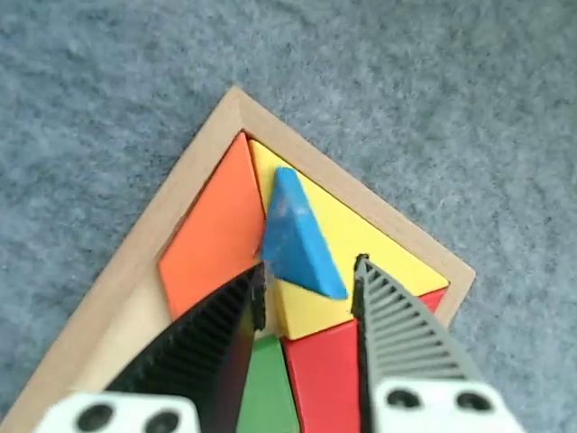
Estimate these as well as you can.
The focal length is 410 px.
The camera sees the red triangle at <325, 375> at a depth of 14.1 cm.
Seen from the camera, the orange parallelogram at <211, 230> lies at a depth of 12.8 cm.
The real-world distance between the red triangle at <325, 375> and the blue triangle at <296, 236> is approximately 5.6 cm.
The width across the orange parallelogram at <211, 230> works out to 2.5 cm.
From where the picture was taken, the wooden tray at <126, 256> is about 11.9 cm away.
